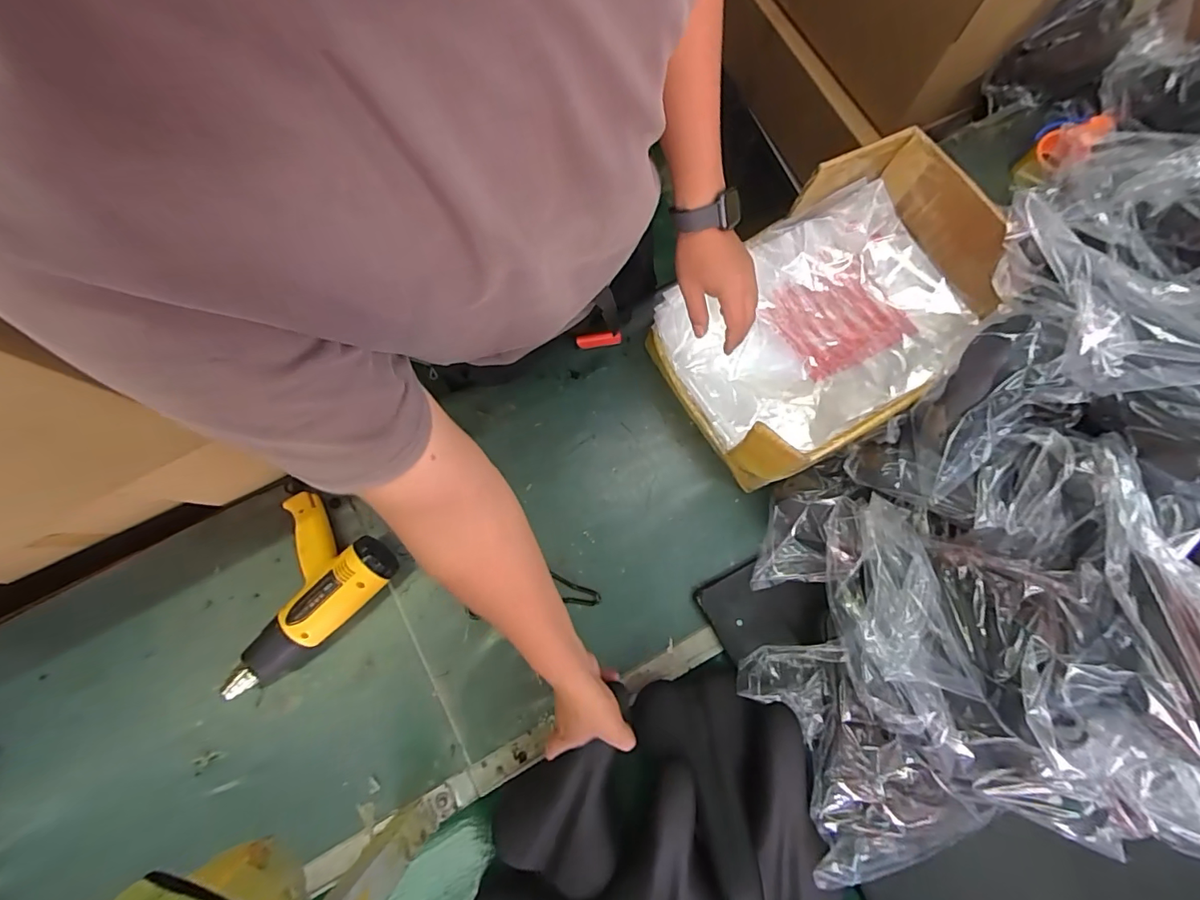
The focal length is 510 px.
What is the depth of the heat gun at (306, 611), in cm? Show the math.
Edges: (359, 537), (237, 697)
True size ≈ 29.1 cm
Size in pixels = √((359 - 237)² + (697 - 537)²) = 201 px
Depth = focal length · true size / size in pixels = 510 · 29.1 / 201 = 73.8 cm
